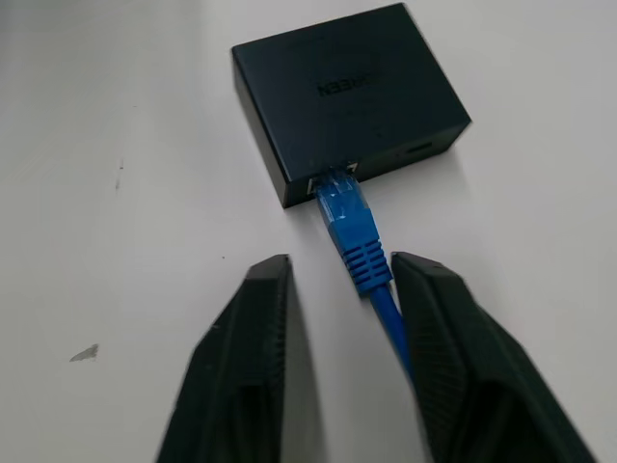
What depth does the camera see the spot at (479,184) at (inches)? Roughly 4.5 inches.
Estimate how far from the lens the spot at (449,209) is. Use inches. Maybe 4.4 inches.
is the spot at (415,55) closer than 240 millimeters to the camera yes
